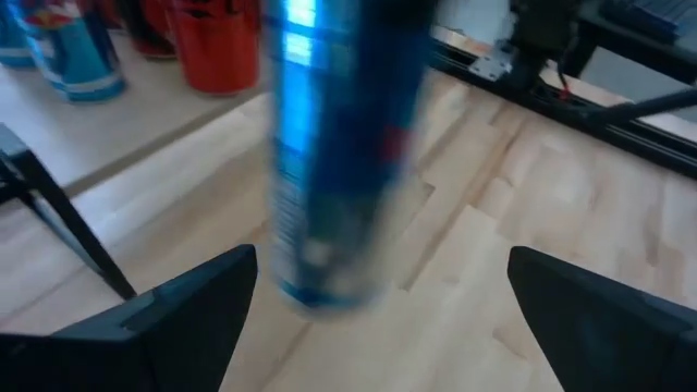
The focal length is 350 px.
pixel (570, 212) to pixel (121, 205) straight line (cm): 55.1
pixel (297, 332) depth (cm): 32.4
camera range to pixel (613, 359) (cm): 7.0
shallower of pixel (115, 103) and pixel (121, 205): pixel (115, 103)
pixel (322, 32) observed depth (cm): 9.5
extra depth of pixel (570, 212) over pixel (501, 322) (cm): 10.9
